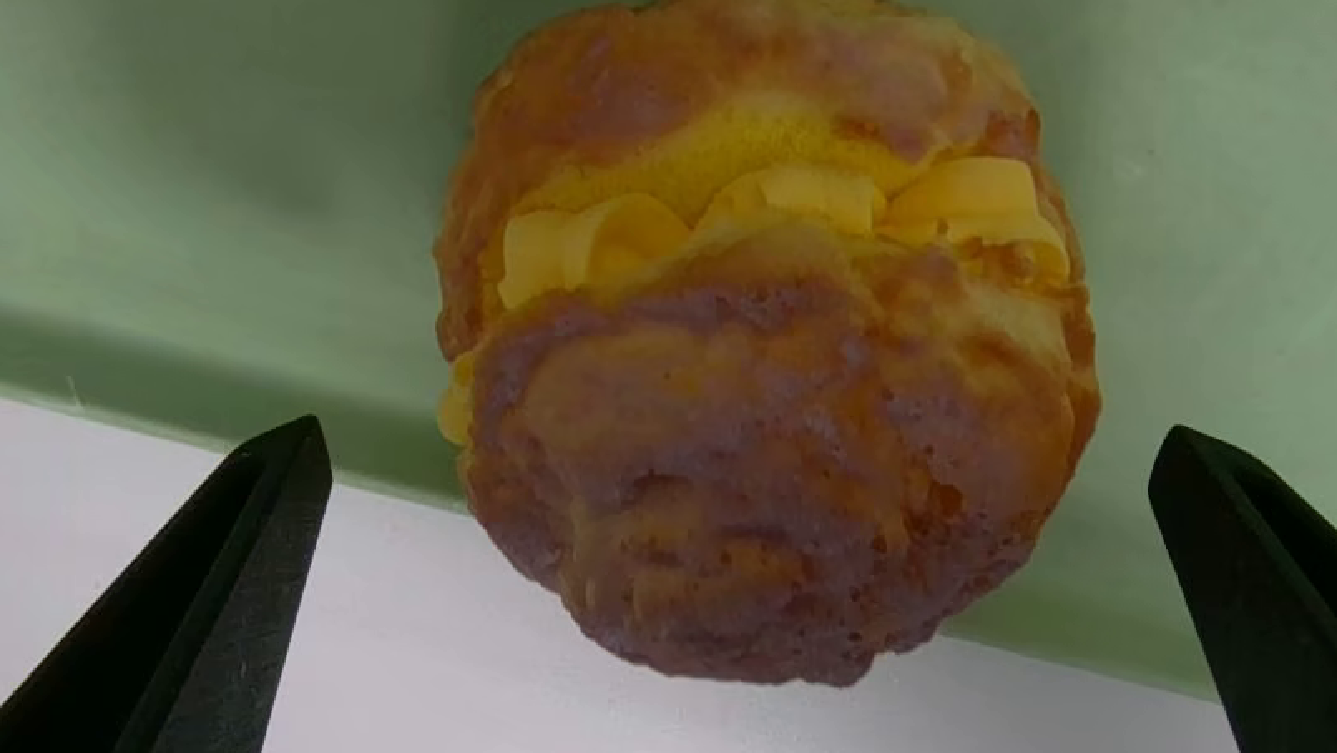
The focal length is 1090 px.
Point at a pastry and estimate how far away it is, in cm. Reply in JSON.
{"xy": [759, 359], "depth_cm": 9.6}
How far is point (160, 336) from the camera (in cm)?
16.2
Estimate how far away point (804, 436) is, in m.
0.10
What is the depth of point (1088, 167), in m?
0.14
